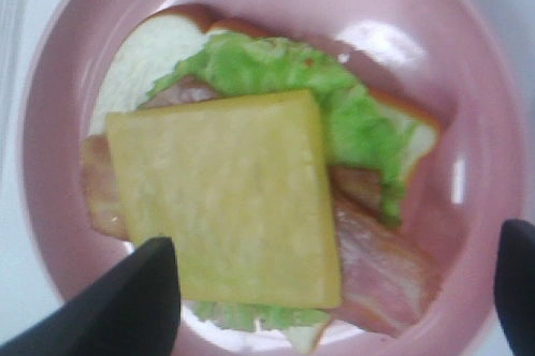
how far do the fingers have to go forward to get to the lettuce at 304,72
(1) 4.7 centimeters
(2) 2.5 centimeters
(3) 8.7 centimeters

(3) 8.7 centimeters

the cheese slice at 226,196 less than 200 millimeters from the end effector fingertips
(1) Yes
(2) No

(1) Yes

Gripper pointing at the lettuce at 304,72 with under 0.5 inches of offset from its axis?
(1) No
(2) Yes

(1) No

